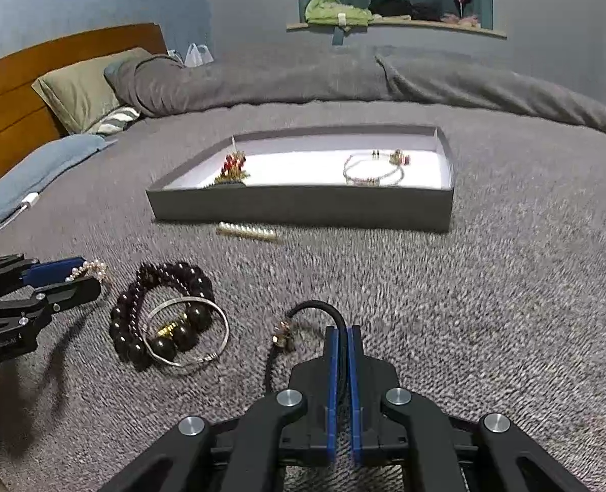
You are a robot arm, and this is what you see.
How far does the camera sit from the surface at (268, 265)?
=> about 21.1cm
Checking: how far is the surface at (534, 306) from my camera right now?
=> about 13.6cm
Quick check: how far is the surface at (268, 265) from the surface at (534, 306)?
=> about 17.0cm
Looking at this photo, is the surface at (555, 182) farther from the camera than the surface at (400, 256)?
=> yes
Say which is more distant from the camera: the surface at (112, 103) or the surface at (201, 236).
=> the surface at (112, 103)
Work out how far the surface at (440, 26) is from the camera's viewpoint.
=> about 165.9cm
